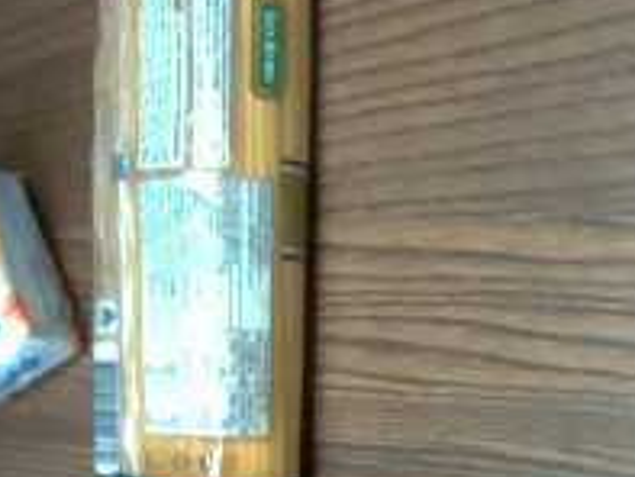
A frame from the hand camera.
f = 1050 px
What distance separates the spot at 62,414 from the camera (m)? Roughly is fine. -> I'd say 0.43 metres.
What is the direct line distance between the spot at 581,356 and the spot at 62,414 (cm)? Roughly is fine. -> ~22 centimetres
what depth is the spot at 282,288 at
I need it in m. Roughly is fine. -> About 0.34 metres.
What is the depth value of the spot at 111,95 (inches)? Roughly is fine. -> I'd say 15 inches.
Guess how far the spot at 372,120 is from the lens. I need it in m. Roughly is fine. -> Depth: 0.36 metres.
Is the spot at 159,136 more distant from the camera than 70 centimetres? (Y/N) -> N
